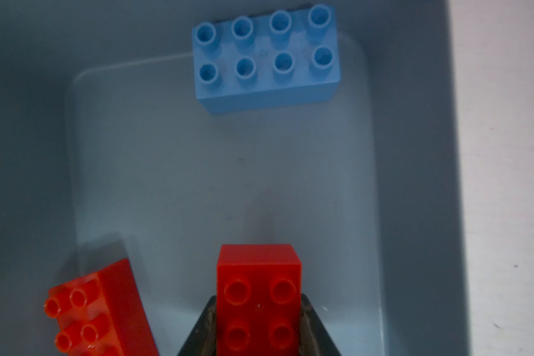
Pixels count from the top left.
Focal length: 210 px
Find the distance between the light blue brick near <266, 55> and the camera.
9.1 cm
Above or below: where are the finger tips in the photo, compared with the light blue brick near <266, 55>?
Below
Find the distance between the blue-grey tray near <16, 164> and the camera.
10.2 cm
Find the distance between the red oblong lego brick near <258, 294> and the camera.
7.8 cm
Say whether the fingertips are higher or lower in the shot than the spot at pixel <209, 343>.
Higher
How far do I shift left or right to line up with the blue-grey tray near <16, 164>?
Left: 11.7 cm
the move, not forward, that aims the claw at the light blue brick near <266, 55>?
Right: 0.3 cm, then up: 9.4 cm
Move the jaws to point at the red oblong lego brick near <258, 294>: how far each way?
Left: 0.0 cm, then up: 1.9 cm
